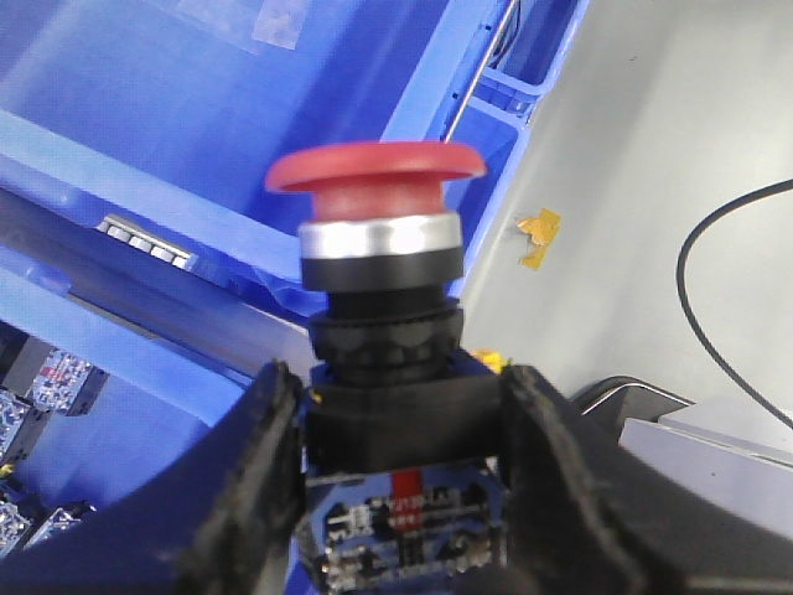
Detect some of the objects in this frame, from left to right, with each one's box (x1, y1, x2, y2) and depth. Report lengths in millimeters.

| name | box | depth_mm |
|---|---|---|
| blue plastic bin | [0, 0, 587, 509] | 392 |
| yellow plastic piece | [518, 208, 561, 269] | 1143 |

